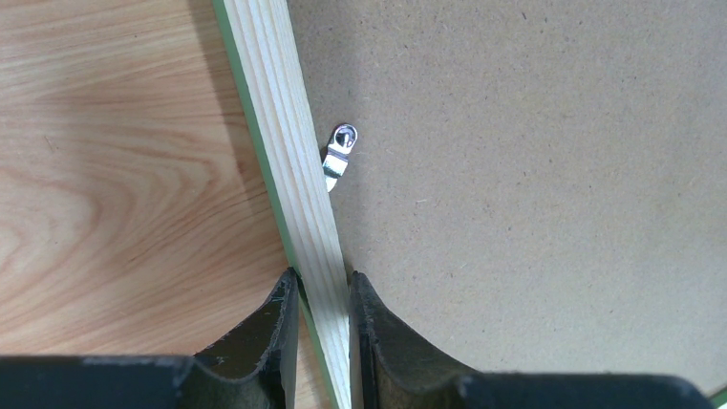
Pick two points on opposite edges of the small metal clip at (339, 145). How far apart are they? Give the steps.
Real size: about 2.0 cm
Endpoints: (326, 182), (348, 124)
Size in the image = sqrt((348 - 326)^2 + (182 - 124)^2) = 62 px
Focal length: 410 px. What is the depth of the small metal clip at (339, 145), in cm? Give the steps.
Depth = focal length * real size / size in the image = 410 * 2.0 / 62 = 13.2 cm
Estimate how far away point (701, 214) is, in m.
0.22
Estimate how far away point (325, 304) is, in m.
0.15
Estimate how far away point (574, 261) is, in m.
0.20
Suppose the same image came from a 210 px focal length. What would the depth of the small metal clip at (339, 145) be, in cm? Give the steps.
Depth = focal length * real size / size in the image = 210 * 2.0 / 62 = 6.8 cm
